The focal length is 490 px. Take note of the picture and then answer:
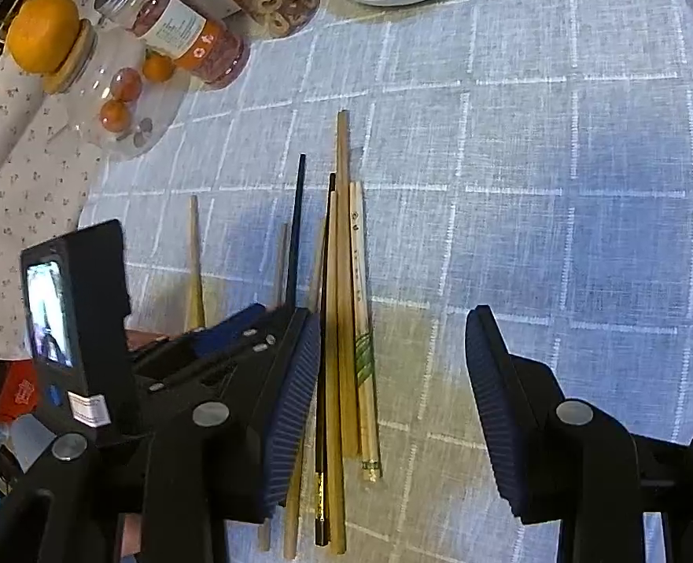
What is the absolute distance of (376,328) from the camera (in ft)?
0.972

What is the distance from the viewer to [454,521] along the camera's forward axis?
0.248 metres

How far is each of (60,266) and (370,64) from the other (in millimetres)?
263

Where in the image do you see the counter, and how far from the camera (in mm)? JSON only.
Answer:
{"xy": [560, 125], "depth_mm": 251}

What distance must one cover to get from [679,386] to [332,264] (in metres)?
0.220

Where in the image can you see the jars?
(214,15)

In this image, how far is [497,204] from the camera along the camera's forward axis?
0.877ft

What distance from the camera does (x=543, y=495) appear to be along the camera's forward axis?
68 millimetres

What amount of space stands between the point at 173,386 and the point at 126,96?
42.7 cm

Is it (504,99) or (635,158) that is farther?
(504,99)

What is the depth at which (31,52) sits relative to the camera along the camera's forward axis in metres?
0.343

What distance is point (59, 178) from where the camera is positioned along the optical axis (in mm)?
674

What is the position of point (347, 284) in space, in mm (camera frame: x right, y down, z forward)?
(0, 2, 308)

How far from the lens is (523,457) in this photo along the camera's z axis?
0.075 metres

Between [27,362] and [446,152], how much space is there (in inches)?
42.37

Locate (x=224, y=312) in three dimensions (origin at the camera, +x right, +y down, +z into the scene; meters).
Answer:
(-0.094, 0.026, 0.367)

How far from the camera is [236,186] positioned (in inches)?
15.12

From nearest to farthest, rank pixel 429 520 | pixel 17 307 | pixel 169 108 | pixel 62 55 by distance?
pixel 429 520, pixel 62 55, pixel 169 108, pixel 17 307

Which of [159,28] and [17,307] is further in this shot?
[17,307]
